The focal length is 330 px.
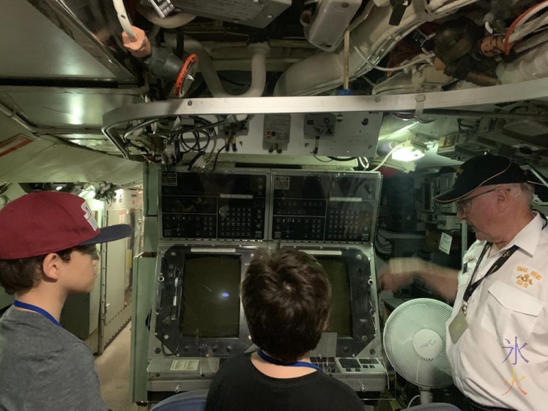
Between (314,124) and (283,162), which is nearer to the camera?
(314,124)

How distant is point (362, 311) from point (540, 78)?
1.62 meters

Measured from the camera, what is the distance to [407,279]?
2.32 meters

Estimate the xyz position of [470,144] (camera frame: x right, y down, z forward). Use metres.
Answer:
(1.15, -0.36, 1.92)

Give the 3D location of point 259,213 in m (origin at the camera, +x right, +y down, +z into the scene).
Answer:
(-0.10, 0.05, 2.27)

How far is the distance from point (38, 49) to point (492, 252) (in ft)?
6.99

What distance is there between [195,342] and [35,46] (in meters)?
1.75

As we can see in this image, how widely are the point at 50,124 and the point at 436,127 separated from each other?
2.34 meters

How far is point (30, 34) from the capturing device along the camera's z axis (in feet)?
2.87

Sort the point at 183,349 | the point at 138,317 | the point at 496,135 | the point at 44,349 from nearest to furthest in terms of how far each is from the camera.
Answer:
the point at 44,349, the point at 496,135, the point at 183,349, the point at 138,317

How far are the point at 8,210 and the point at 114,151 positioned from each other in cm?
174

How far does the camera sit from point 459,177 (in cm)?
172

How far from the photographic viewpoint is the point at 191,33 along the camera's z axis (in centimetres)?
147

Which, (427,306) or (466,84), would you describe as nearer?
(466,84)

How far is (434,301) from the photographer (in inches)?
75.0

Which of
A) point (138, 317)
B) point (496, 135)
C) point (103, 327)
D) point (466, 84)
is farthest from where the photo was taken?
point (103, 327)

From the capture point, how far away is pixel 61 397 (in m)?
1.03

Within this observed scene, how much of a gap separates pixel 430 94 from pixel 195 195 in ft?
5.05

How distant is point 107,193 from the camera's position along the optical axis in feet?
14.1

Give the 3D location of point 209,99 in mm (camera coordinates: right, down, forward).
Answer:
(-246, -407, 1261)

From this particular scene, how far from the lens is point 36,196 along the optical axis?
1.18 meters

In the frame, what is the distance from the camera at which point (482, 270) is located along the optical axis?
1703 mm

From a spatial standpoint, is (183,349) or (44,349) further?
(183,349)
